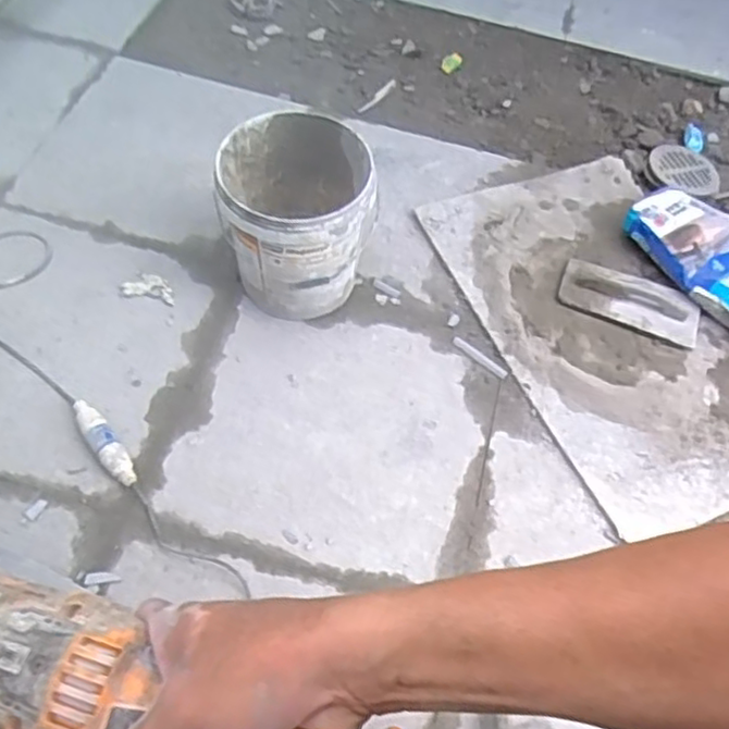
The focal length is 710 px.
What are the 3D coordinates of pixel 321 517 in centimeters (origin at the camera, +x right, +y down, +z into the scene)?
(-7.6, 27.0, 125.7)

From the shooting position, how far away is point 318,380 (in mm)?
1421

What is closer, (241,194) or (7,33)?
(241,194)

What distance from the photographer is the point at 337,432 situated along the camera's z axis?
1.354 m

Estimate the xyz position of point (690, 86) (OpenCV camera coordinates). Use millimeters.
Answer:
(944, -805, 2062)

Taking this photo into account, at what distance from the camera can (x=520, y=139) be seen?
1.863 metres

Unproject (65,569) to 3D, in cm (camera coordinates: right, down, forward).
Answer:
(-48.0, 32.9, 114.3)

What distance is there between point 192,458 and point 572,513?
70.7cm

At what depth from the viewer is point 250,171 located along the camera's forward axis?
140.4 cm

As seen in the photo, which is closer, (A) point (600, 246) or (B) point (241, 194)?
(B) point (241, 194)

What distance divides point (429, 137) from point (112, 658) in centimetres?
169.1

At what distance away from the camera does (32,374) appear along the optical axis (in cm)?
132.5

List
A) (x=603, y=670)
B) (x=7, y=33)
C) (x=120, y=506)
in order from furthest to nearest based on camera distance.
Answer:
1. (x=7, y=33)
2. (x=120, y=506)
3. (x=603, y=670)

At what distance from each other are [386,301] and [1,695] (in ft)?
4.189

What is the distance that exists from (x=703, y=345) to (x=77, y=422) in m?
1.277

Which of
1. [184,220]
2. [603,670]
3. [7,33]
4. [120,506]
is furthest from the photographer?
[7,33]

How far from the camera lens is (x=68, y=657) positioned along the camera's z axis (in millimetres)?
297

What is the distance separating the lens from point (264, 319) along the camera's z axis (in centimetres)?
146.0

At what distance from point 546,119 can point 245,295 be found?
1011 millimetres

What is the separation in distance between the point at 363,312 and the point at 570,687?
125.6 cm

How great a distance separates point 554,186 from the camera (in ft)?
5.694

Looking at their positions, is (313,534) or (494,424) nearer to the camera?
(313,534)

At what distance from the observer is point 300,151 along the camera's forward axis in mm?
1385
